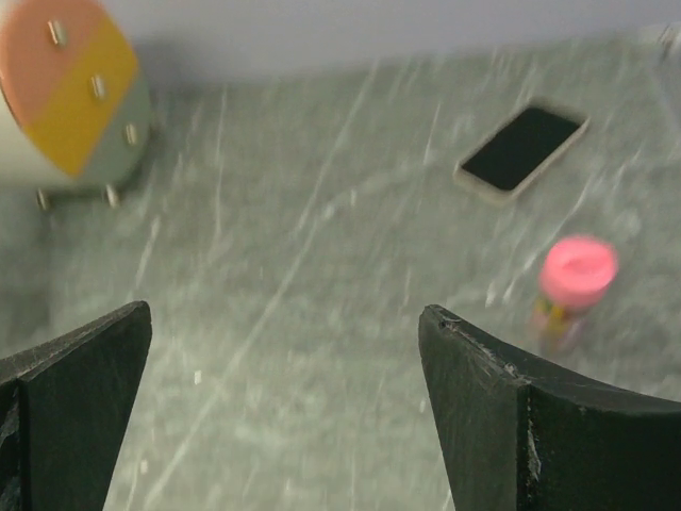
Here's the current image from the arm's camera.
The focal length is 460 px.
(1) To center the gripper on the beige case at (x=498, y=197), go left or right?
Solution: right
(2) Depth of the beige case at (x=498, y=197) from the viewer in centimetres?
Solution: 49.3
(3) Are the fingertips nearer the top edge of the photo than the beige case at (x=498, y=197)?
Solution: no
